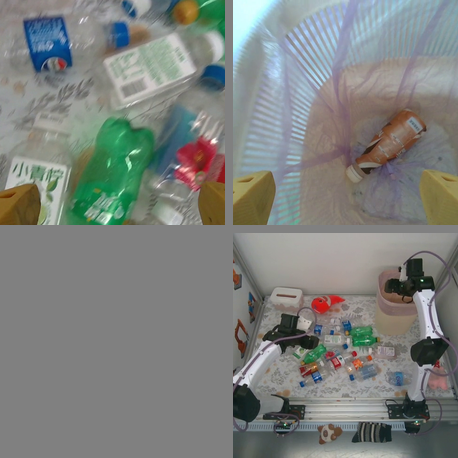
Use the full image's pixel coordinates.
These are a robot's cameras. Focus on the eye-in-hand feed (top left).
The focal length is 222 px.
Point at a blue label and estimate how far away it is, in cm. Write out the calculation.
Pixel: (47, 41)
Opposite edges: (27, 46), (69, 39)
Apparent span = √((69 - 27)² + (46 - 39)²) = 43 px
Actual span ≈ 4.2 cm
Distance = focal length × actual span / apparent span = 222 × 4.2 / 43 = 21.7 cm
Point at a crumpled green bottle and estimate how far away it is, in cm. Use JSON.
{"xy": [109, 184], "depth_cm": 20.1}
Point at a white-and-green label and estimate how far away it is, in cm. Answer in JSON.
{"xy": [52, 201], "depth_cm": 20.5}
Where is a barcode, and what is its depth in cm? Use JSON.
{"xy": [133, 87], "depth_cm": 23.7}
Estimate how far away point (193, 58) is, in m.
0.255
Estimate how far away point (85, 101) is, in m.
0.270
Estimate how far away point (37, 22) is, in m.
0.224
